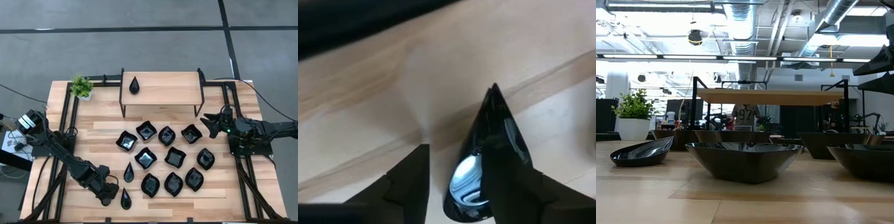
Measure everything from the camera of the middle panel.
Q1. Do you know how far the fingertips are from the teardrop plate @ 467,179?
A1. Approximately 13mm.

